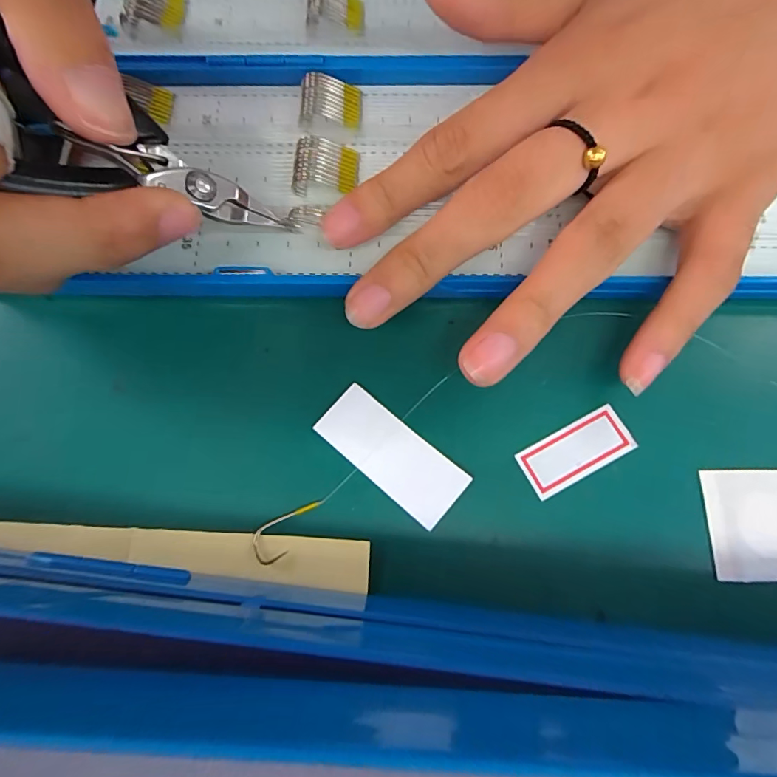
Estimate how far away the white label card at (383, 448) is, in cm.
13.3
